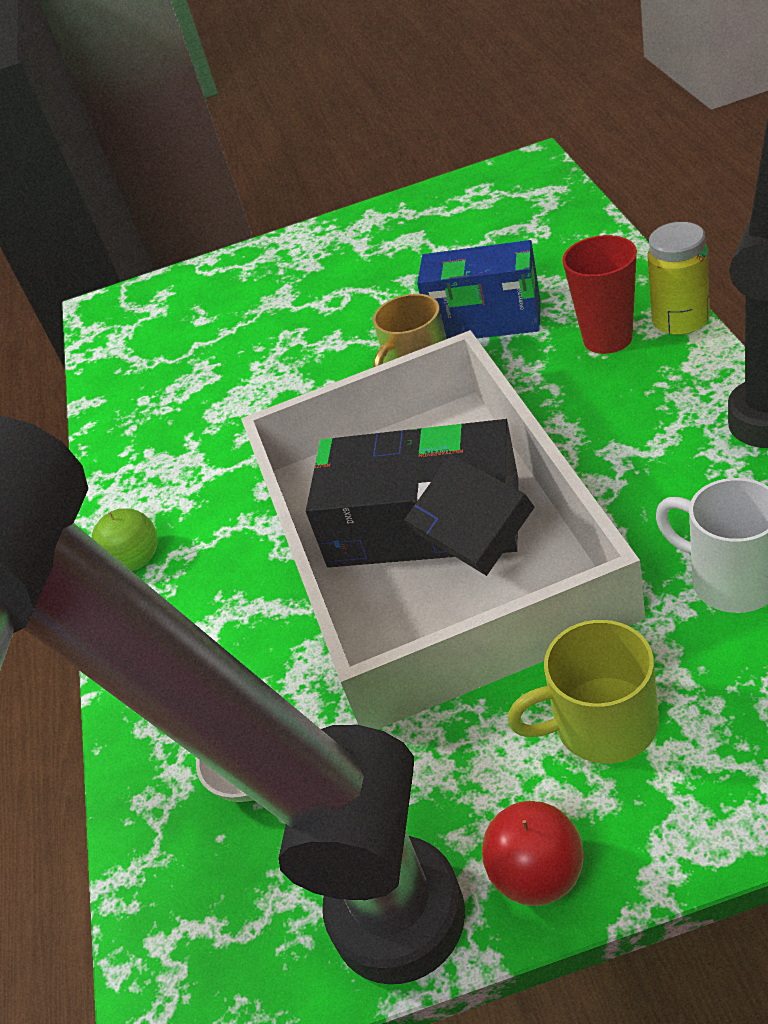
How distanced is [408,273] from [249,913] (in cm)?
85.8

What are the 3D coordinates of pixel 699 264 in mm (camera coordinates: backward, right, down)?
(-1134, 327, -257)

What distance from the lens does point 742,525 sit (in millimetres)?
939

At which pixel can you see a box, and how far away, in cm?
(390, 485), 100.4 cm

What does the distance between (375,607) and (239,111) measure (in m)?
2.822

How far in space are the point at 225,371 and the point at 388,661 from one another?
0.594 meters

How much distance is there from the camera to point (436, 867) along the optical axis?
0.777 metres

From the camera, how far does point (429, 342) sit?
1182 mm

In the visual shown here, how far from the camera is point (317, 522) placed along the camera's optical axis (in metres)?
1.015

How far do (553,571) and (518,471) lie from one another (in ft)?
0.466

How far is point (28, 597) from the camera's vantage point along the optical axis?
50.7 centimetres

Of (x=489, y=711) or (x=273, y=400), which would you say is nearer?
(x=489, y=711)

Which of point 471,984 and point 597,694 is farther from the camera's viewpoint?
point 597,694

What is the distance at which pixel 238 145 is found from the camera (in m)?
3.266

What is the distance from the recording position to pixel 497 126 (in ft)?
9.764

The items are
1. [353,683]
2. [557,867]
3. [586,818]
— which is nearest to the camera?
[557,867]

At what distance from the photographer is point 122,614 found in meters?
0.556

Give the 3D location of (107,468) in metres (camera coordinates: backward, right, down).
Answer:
(-1.258, -0.318, -0.050)

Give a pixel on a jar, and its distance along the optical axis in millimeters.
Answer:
(678, 278), 1140 millimeters
